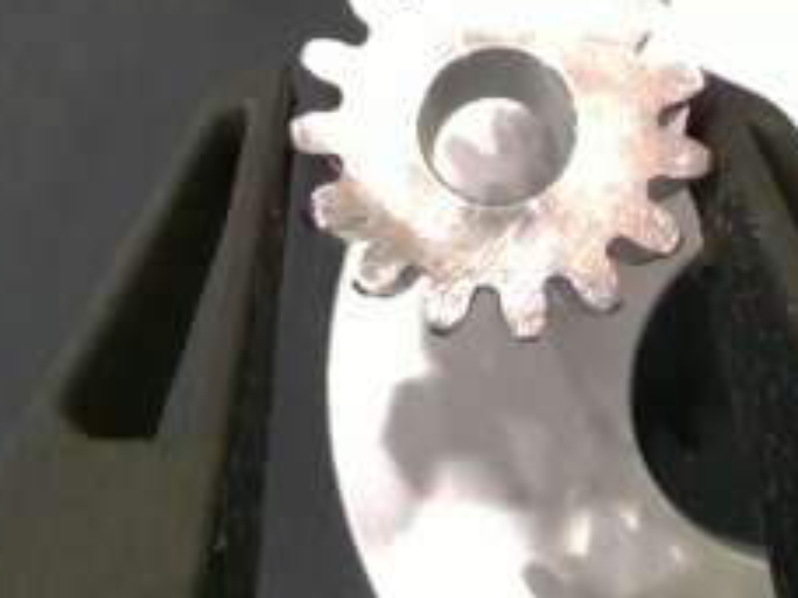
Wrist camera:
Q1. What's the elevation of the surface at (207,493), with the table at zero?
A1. Its height is 10.2cm.

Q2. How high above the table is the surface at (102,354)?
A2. Its height is 9.2cm.

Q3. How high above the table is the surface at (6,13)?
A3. Its height is 0.0cm.

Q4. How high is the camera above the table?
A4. The camera is at 17.5cm.

